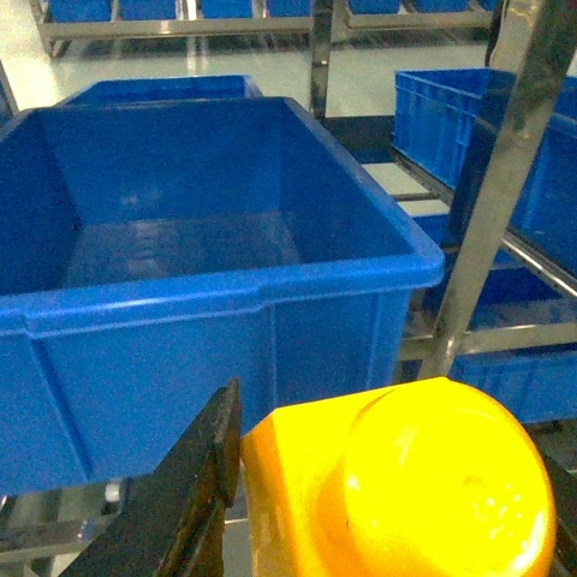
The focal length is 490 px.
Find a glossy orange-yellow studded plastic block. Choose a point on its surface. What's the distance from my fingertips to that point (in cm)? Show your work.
Where the fingertips would meet: at (333, 408), depth ≈ 10.0 cm
Glossy orange-yellow studded plastic block: at (410, 487), depth ≈ 5.9 cm
Ahead = object depth − fingertip depth = 5.9 − 10.0 = -4.1 cm
Right of the fingertips ≈ 0.6 cm
Down from the fingertips ≈ 0.1 cm
Total distance = √(ahead² + right² + down²) = √((-4.1)² + 0.6² + 0.1²) = 4.1 cm
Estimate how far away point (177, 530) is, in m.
0.063
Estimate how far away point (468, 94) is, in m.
0.784
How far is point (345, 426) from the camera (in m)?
0.078
